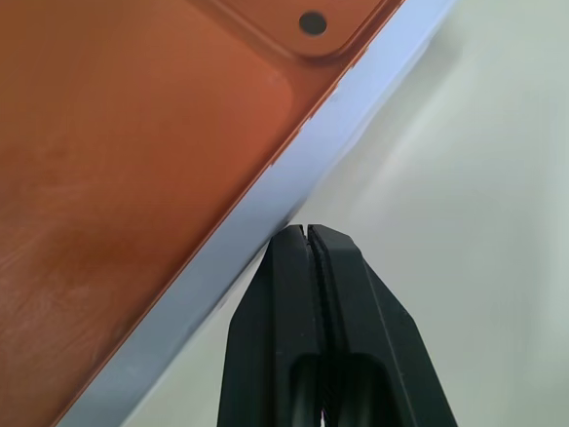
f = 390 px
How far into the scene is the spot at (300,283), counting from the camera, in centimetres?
6.9 centimetres.
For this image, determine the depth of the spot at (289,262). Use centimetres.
7.3 centimetres.
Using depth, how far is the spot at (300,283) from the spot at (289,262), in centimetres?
0.6 centimetres.
